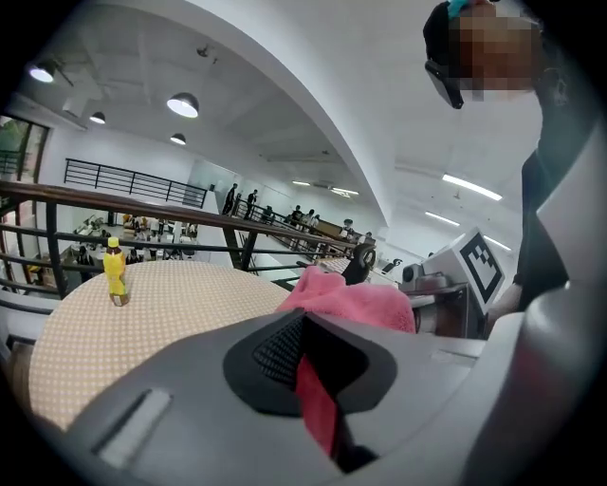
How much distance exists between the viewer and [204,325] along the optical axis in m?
0.37

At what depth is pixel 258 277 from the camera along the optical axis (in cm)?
80.3

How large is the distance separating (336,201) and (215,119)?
6.48 m

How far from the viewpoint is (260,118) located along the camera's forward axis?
3.60 meters

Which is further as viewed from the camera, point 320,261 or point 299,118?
point 299,118

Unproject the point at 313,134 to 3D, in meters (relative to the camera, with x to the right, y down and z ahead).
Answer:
(0.298, -3.210, 3.757)

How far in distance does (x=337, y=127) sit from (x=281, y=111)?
3.01 meters

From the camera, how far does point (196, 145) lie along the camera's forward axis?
13.983 feet

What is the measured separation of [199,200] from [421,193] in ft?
31.88

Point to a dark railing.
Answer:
[142, 205]

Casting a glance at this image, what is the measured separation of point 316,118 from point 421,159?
364.3cm

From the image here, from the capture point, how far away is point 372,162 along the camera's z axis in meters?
2.51

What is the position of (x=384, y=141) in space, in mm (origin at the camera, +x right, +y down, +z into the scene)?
(1901, -2313, 2713)

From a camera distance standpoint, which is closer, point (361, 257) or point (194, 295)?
point (194, 295)

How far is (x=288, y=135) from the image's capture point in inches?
165.81

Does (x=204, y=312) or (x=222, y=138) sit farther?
(x=222, y=138)

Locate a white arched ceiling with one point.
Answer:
(312, 85)

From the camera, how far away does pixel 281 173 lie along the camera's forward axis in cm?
717.9

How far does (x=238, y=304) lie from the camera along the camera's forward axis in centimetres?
53.1
